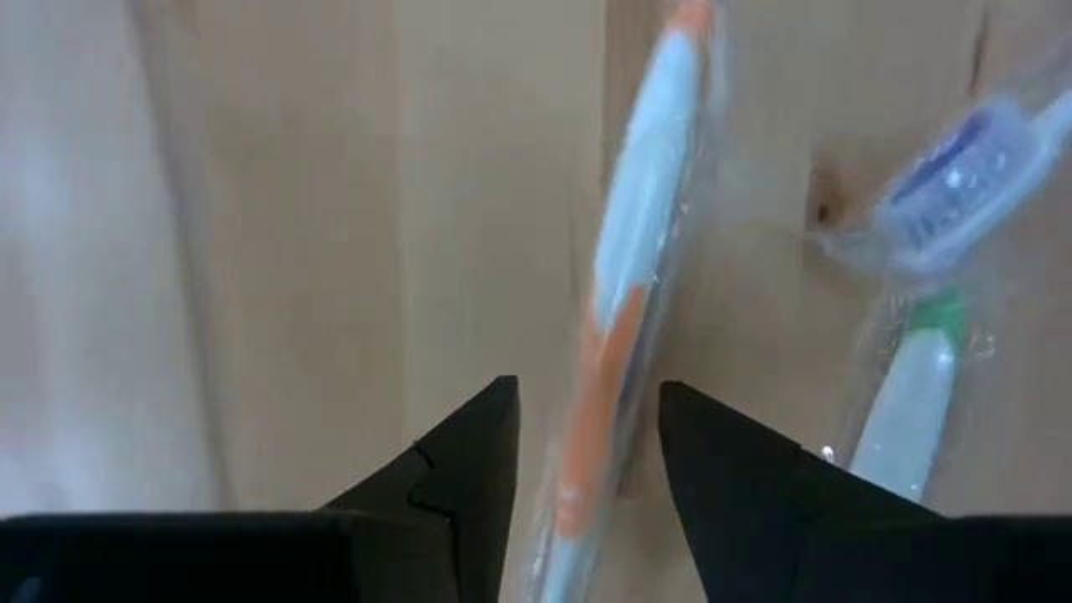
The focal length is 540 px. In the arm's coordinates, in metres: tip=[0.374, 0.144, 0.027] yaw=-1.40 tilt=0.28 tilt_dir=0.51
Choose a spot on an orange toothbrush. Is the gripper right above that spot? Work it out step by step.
Orange toothbrush: at (628, 285)
Going straight down, the gripper lands at: (591, 385)
Offset right in the picture ≈ 0.008 m
Offset up in the picture ≈ 0.023 m
Picture right, in the arm's axes = (cos(yaw), sin(yaw)) = (cos(-1.40), sin(-1.40)) = (0.170, -0.985)
Picture up, in the arm's axes = (-sin(yaw), cos(yaw)) = (0.985, 0.170)
Move = offset right × picture right + offset up × picture up = 0.008 × (0.170, -0.985) + 0.023 × (0.985, 0.170) = (0.024, -0.004) m
Goal = tip + move = (0.374, 0.144) + (0.024, -0.004) = (0.398, 0.140) m
Distance to move = √(0.024² + (-0.004)²) = 0.024 m
Lined up (within 0.02 m)? 0.024 ≥ 0.02, so no
